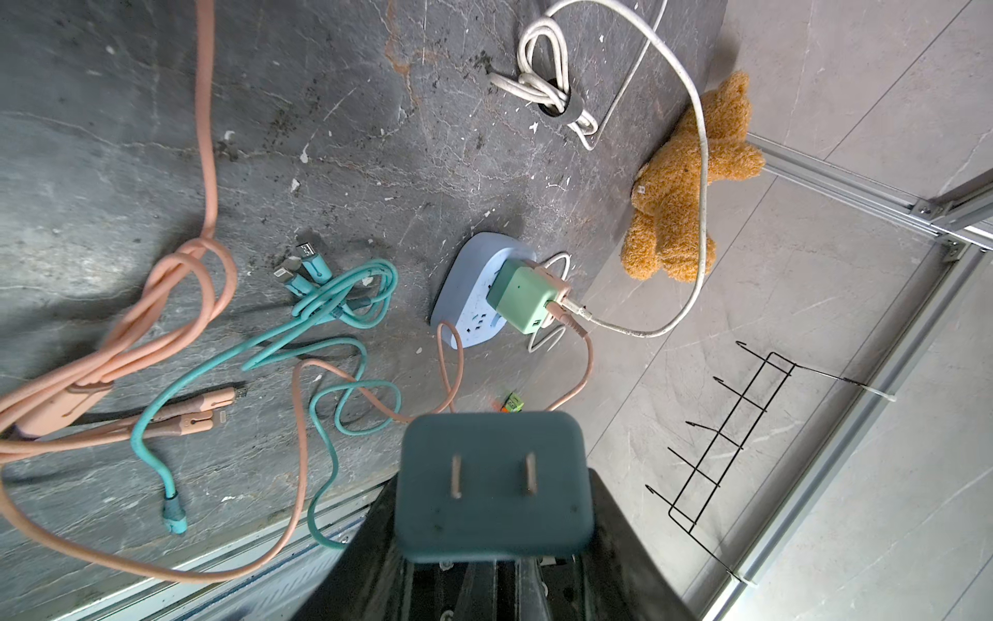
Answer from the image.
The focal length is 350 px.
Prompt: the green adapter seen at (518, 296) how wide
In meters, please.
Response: 0.049

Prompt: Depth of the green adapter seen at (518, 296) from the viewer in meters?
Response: 0.273

